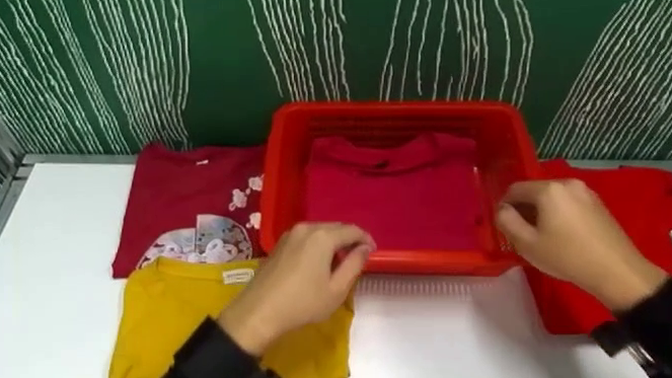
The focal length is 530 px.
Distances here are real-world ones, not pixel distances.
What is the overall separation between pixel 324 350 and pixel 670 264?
46.8 cm

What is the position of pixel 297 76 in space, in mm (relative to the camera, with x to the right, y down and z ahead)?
(-56, -158, 750)

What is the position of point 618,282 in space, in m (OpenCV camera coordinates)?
(0.240, 0.080, 0.475)

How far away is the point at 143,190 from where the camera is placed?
80.3cm

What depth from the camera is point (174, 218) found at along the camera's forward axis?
0.769 meters

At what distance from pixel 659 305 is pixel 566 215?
101mm

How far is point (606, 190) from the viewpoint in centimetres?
79.5

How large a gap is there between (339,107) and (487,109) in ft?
0.686

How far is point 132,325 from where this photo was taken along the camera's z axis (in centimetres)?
64.9

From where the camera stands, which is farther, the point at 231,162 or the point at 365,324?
the point at 231,162

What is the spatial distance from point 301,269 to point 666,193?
0.577 metres

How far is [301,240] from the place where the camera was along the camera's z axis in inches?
20.40

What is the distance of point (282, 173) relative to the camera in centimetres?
71.8

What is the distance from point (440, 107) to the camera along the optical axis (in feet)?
2.565

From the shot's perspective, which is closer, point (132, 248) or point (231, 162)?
point (132, 248)

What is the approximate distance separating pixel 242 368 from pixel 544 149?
1.982 feet

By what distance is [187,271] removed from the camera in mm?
701

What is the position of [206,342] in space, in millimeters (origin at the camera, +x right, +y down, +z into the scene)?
(-118, 140, 476)

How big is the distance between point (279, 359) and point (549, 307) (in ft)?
1.099

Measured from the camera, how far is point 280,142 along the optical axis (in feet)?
2.412
